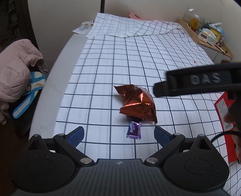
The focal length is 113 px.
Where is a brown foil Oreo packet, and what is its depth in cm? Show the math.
Pixel: (138, 103)
Edges: (132, 116), (140, 86)
Size in pixels = sqrt((140 - 132)**2 + (116 - 86)**2) = 31 px
Physical size ~ 6.0 cm
Distance = focal length * physical size / size in pixels = 113 * 6.0 / 31 = 21.9 cm
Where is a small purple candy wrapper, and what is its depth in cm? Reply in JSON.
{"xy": [133, 130], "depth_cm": 21.9}
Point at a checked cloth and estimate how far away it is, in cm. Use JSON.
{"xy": [120, 63], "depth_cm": 35.3}
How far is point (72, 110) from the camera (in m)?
0.242
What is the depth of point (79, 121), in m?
0.228
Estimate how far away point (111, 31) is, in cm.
52.0
